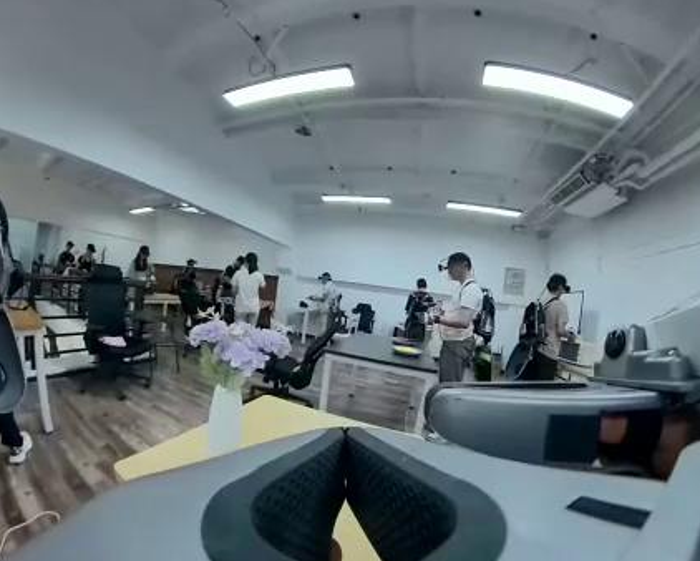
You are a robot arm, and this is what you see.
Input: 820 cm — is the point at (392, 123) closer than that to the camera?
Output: Yep.
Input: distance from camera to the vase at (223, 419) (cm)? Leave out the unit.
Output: 41
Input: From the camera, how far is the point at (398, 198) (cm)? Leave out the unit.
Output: 560
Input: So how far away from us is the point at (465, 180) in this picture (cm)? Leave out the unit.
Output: 445
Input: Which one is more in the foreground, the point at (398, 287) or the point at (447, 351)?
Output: point at (447, 351)
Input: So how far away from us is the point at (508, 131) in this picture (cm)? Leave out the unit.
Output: 289
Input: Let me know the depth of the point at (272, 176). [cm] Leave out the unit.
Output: 524
